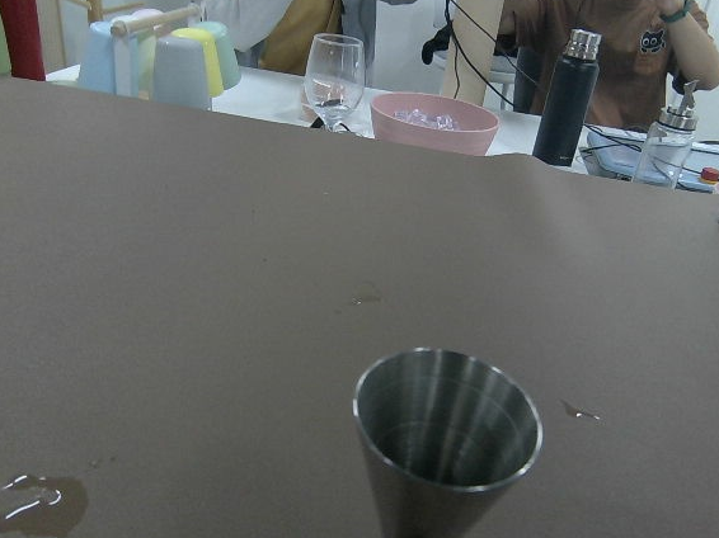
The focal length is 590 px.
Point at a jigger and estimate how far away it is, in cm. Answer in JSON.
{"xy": [449, 429], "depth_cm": 17.3}
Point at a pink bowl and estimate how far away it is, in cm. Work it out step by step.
Pixel: (477, 142)
Opposite edges: (371, 111), (496, 132)
Apparent size = √((496 - 371)² + (132 - 111)²) = 127 px
Actual size ≈ 18.1 cm
Depth = focal length × actual size / apparent size = 590 × 18.1 / 127 = 84.1 cm
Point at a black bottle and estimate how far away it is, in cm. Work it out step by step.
Pixel: (573, 80)
Opposite edges: (548, 91), (589, 103)
Apparent size = √((589 - 548)² + (103 - 91)²) = 43 px
Actual size ≈ 6.8 cm
Depth = focal length × actual size / apparent size = 590 × 6.8 / 43 = 93.3 cm
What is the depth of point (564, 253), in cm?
50.3
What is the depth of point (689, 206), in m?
0.653
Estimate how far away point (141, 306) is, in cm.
35.6
